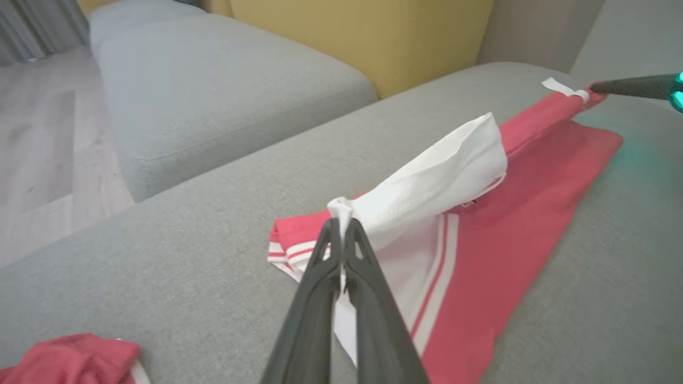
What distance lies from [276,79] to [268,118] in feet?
0.373

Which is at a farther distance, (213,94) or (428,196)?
(213,94)

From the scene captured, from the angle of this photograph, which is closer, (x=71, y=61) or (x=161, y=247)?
(x=161, y=247)

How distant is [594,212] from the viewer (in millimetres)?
250

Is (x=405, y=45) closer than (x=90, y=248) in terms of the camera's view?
No

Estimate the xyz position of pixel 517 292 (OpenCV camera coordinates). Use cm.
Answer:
(13.2, 6.6, 19.2)

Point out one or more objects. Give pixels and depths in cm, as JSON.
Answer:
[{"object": "yellow cushion", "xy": [363, 37], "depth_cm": 63.2}]

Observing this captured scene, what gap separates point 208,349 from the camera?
0.178 meters

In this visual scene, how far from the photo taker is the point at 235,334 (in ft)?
0.603

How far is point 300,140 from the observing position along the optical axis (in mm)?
379

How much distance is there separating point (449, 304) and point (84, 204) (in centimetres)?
112.1

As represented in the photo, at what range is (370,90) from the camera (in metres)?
0.627

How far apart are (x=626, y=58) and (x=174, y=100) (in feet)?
3.723

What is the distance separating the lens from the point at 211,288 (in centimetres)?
20.9

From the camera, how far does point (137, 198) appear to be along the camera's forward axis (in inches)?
17.87

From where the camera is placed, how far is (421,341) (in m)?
0.167

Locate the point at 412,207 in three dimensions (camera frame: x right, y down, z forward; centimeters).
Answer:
(3.4, 0.2, 12.7)

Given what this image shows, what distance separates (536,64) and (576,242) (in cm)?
63.8
